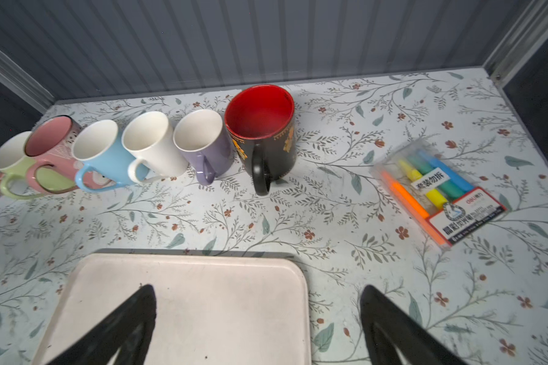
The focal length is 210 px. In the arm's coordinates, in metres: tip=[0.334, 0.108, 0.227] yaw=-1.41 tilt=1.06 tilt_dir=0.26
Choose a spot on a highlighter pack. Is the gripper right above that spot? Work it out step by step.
Highlighter pack: at (451, 207)
Spot straight below the gripper: (285, 313)
Error right in the picture ≈ 0.234 m
Error up in the picture ≈ 0.111 m
Picture right, in the arm's axes = (cos(yaw), sin(yaw)) = (cos(-1.41), sin(-1.41)) = (0.160, -0.987)
Picture up, in the arm's axes = (-sin(yaw), cos(yaw)) = (0.987, 0.160)
Move = error right × picture right + error up × picture up = 0.234 × (0.160, -0.987) + 0.111 × (0.987, 0.160) = (0.147, -0.213) m
New position = tip + move = (0.334, 0.108) + (0.147, -0.213) = (0.481, -0.105) m
Length of the move = √(0.147² + (-0.213)²) = 0.259 m
Lined up (within 0.02 m)? 0.259 ≥ 0.02, so no
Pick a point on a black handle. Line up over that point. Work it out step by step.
Black handle: at (261, 175)
Spot straight below the gripper: (285, 313)
Error right in the picture ≈ -0.013 m
Error up in the picture ≈ 0.143 m
Picture right, in the arm's axes = (cos(yaw), sin(yaw)) = (cos(-1.41), sin(-1.41)) = (0.160, -0.987)
Picture up, in the arm's axes = (-sin(yaw), cos(yaw)) = (0.987, 0.160)
Move = error right × picture right + error up × picture up = -0.013 × (0.160, -0.987) + 0.143 × (0.987, 0.160) = (0.139, 0.036) m
New position = tip + move = (0.334, 0.108) + (0.139, 0.036) = (0.473, 0.144) m
Length of the move = √(0.139² + 0.036²) = 0.144 m
Lined up before the move (within 0.02 m)? 0.144 ≥ 0.02, so no
